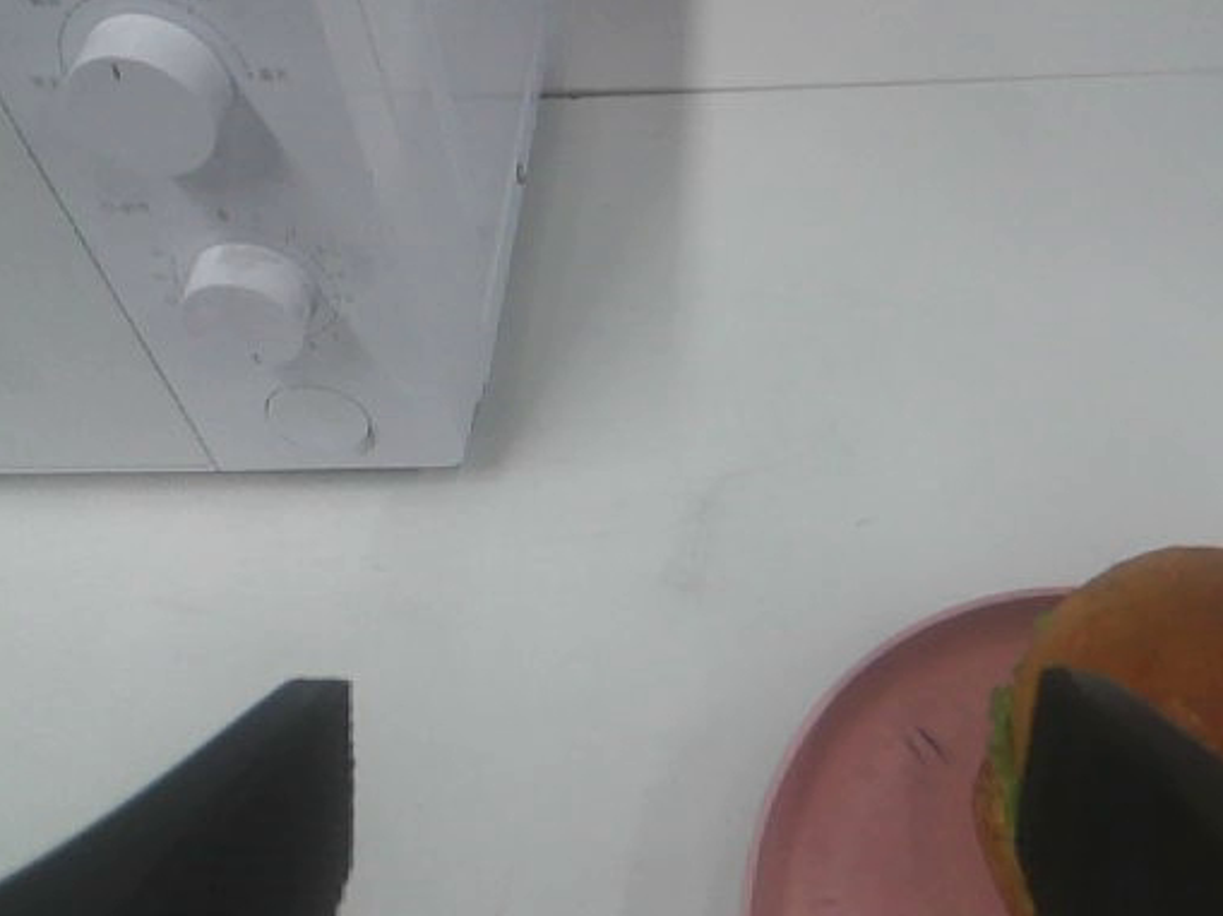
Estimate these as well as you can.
[request] Is the round white button seen at column 320, row 421's width under 7.4 cm?
[reply] Yes.
[request] In this picture, how far from the camera is the round white button seen at column 320, row 421 (centimetres)? Just the number.
[reply] 41.1
